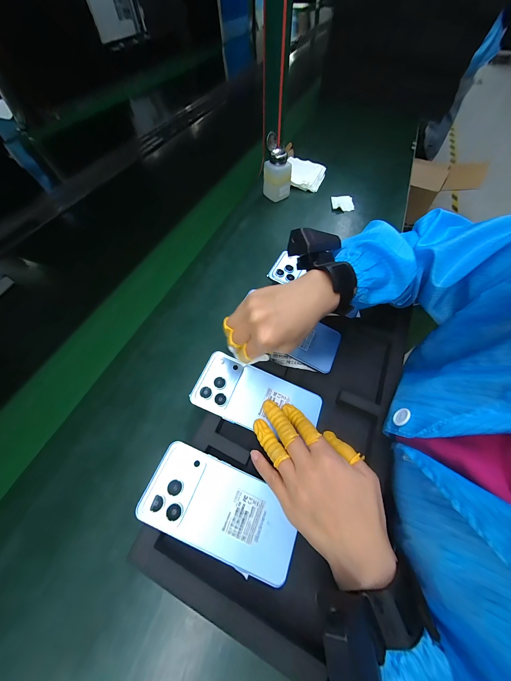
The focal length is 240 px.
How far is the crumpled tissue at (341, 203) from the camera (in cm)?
60.5
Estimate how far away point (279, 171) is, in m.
0.56
